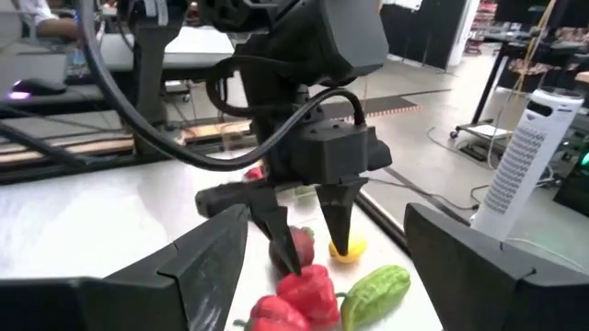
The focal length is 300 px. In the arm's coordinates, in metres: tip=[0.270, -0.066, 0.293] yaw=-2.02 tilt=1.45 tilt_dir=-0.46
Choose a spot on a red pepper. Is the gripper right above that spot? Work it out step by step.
Red pepper: at (306, 291)
Where the gripper would land: below the image
Offset right in the image ≈ 0.012 m
Offset up in the image ≈ 0.168 m
Image right, in the arm's axes = (cos(yaw), sin(yaw)) = (cos(-2.02), sin(-2.02)) = (-0.434, -0.901)
Image up, in the arm's axes = (-sin(yaw), cos(yaw)) = (0.901, -0.434)
Move = offset right × image right + offset up × image up = 0.012 × (-0.434, -0.901) + 0.168 × (0.901, -0.434) = (0.146, -0.084) m
Target = tip + move = (0.270, -0.066) + (0.146, -0.084) = (0.416, -0.150) m
Length of the move = √(0.146² + (-0.084)²) = 0.168 m
Lined up (within 0.02 m)? 0.168 ≥ 0.02, so no
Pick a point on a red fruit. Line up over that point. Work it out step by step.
Red fruit: at (304, 240)
Where the gripper would land: below the image
Offset right in the image ≈ 0.011 m
Offset up in the image ≈ 0.253 m
Image right, in the arm's axes = (cos(yaw), sin(yaw)) = (cos(-2.02), sin(-2.02)) = (-0.434, -0.901)
Image up, in the arm's axes = (-sin(yaw), cos(yaw)) = (0.901, -0.434)
Move = offset right × image right + offset up × image up = 0.011 × (-0.434, -0.901) + 0.253 × (0.901, -0.434) = (0.223, -0.120) m
Target = tip + move = (0.270, -0.066) + (0.223, -0.120) = (0.493, -0.186) m
Length of the move = √(0.223² + (-0.120)²) = 0.253 m
Already lined up (within 0.02 m)? 0.253 ≥ 0.02, so no
